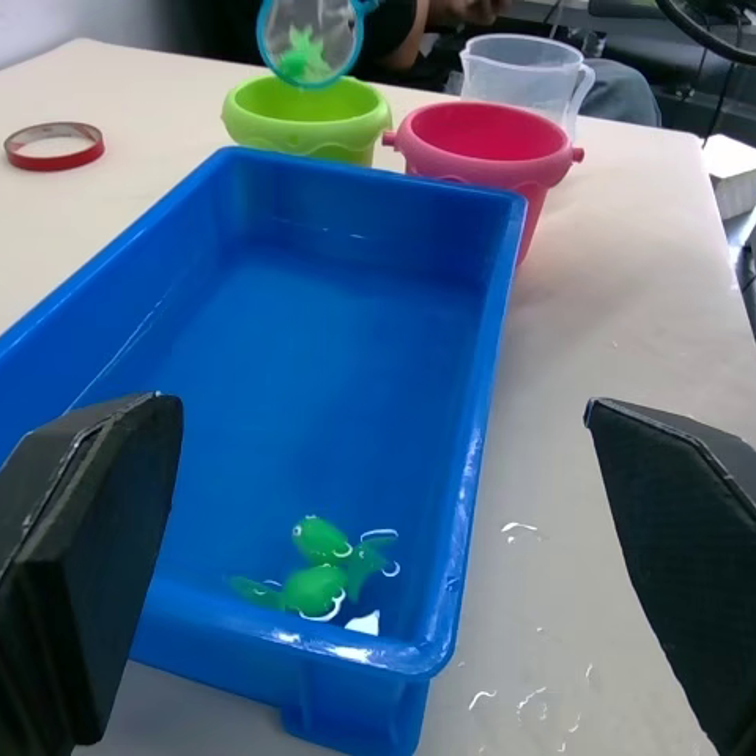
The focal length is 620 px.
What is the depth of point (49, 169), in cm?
54.7
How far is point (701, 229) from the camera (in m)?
0.531
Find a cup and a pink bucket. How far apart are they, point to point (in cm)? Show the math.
Cup: at (539, 74), depth ≈ 48.1 cm
Pink bucket: at (470, 142), depth ≈ 46.8 cm
Offset across the image ≈ 8.2 cm
Depth offset = 48.1 − 46.8 = 1.3 cm
Straight-line distance = √(offset across the image² + depth offset²) = √(8.2² + 1.3²) = 8.3 cm
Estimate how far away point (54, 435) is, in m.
0.072
